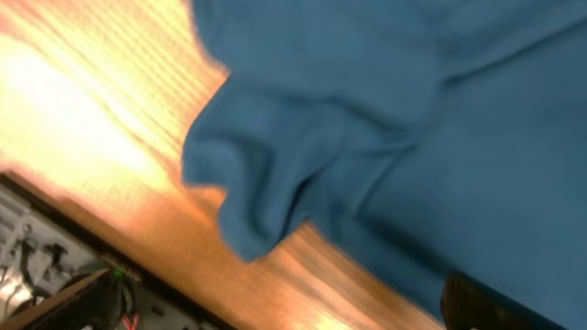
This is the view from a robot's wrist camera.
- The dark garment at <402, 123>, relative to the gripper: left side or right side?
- Right, that's it.
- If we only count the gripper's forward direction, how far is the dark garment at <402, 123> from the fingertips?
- Something like 20.7 centimeters.
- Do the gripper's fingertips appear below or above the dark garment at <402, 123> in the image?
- The gripper's fingertips appear below the dark garment at <402, 123> in the image.
